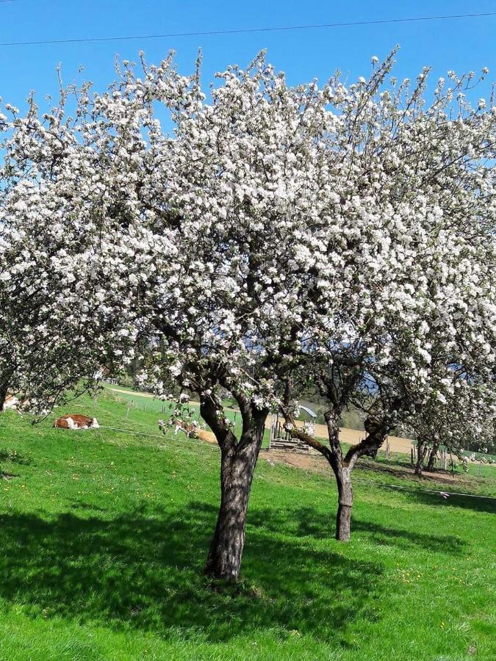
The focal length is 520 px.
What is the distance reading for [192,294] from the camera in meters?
9.17

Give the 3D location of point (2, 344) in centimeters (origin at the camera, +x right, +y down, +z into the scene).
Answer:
(-515, 29, 1090)

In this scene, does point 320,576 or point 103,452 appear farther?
point 103,452

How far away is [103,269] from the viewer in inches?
355

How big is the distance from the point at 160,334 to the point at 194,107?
536 cm

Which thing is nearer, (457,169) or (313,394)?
(457,169)

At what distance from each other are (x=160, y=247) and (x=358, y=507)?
2161 centimetres

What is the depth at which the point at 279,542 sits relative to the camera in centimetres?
1616

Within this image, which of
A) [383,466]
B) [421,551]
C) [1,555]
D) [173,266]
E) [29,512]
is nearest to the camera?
[173,266]

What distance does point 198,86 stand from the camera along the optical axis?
11750mm

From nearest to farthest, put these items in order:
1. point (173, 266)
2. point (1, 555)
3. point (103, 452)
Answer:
point (173, 266) → point (1, 555) → point (103, 452)

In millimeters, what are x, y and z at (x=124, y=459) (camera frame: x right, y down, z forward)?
(-6363, 6647, 26750)

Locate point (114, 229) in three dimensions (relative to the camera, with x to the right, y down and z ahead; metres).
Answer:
(-2.57, -1.94, 9.98)

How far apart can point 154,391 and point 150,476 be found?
16.5 metres

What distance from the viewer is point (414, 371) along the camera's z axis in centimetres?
877

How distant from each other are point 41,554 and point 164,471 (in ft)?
47.0

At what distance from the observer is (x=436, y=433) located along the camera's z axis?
621 inches

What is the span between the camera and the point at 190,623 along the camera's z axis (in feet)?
30.8

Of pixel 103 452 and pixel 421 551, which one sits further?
pixel 103 452

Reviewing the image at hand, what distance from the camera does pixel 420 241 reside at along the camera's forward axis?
9695 millimetres

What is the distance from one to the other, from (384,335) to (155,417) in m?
41.2

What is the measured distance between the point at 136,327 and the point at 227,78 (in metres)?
6.51

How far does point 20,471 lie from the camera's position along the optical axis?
69.6 feet
